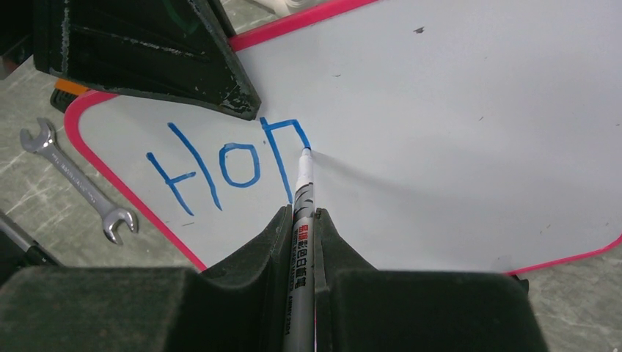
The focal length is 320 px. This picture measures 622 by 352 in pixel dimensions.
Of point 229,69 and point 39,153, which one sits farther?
point 39,153

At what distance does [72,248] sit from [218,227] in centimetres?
31.0

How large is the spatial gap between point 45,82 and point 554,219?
624mm

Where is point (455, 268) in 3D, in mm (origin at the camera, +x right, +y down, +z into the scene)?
(124, 84, 283)

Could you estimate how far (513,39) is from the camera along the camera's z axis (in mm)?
154

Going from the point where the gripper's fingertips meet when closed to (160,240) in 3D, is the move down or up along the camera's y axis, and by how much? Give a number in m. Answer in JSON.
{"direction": "down", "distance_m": 0.062}

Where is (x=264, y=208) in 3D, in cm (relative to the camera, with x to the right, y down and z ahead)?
(-3.5, 2.3, 21.2)

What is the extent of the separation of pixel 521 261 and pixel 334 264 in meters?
0.281

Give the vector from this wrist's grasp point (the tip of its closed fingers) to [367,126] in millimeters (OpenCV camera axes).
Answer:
(34, -46, 30)

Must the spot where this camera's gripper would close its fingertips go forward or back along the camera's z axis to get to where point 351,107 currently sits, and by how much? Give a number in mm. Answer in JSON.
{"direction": "forward", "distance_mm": 21}

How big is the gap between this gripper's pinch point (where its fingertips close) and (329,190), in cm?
6.1

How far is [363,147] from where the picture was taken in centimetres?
18.8

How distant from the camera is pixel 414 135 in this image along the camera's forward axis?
0.186 metres

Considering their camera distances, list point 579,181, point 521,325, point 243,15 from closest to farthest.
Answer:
1. point 521,325
2. point 579,181
3. point 243,15

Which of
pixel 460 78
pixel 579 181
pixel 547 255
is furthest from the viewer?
pixel 547 255

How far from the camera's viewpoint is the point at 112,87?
0.129 metres

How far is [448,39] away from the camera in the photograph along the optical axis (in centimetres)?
15.1

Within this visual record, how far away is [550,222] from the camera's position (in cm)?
25.3

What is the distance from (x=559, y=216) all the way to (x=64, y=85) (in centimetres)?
58.2

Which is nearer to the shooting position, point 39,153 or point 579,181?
point 579,181

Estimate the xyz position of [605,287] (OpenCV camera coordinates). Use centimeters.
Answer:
(28.0, 10.9, 30.5)

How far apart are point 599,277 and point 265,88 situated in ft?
1.197

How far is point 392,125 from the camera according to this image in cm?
18.1

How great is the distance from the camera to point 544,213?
0.245m

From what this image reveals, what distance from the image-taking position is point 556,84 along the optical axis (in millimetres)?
172

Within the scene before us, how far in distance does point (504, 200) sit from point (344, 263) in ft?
0.650

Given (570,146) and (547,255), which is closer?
(570,146)
